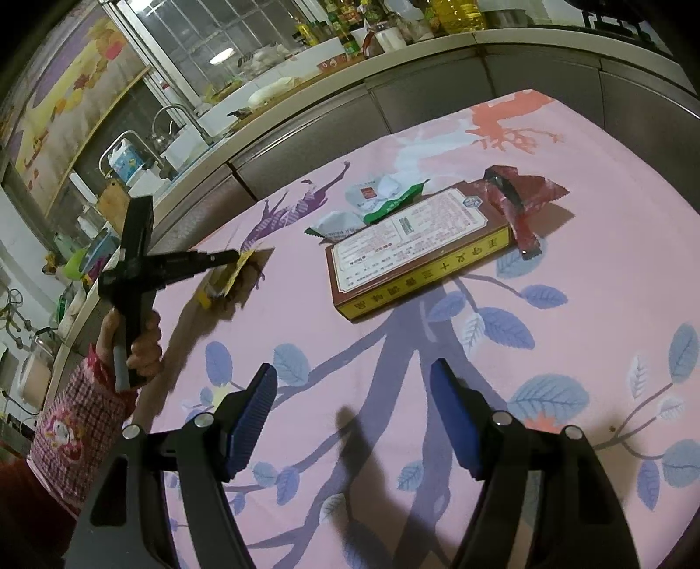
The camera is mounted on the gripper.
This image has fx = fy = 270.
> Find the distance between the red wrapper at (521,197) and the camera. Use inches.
5.6 in
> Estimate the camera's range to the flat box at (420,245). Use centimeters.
15.9 cm
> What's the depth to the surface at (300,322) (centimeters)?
20.8 cm
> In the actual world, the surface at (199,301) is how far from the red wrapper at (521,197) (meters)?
0.377 m
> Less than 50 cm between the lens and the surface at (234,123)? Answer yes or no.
No
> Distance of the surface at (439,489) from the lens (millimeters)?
103 mm
